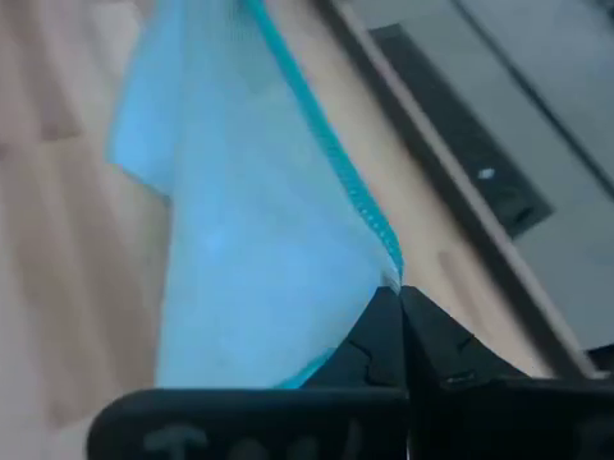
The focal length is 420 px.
Comparing point (35, 139) and point (512, 35), the smaller distance from the camera belongs to point (35, 139).
Straight-line distance, point (160, 354) to point (582, 104): 2205 mm.
For point (160, 354) versus point (28, 82), the deeper object is point (28, 82).
Out of point (582, 104) and point (393, 150), closest to the camera is point (393, 150).
Looking through the camera, point (369, 70) is about 520 mm away.
